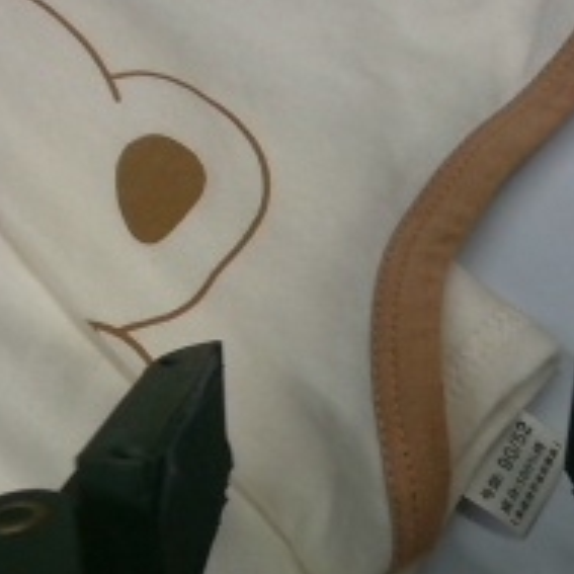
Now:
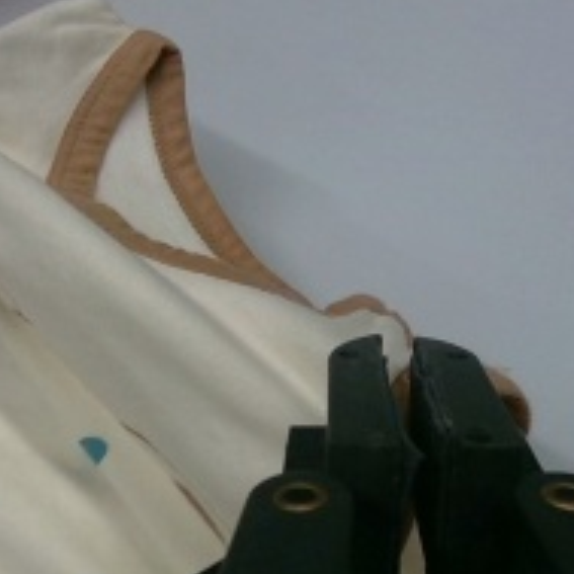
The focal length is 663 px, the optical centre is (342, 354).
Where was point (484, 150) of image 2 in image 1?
out of view
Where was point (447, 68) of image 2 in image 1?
out of view
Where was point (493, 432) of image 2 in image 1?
on the gripper
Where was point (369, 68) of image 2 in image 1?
out of view
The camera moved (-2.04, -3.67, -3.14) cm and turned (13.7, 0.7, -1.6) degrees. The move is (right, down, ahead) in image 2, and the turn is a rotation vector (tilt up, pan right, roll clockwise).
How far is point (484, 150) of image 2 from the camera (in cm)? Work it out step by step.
Same point in image 1: out of view, so can't triangulate
Depth ≈ 25.5 cm
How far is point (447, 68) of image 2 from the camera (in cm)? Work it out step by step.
Same point in image 1: out of view, so can't triangulate
Depth ≈ 28.7 cm
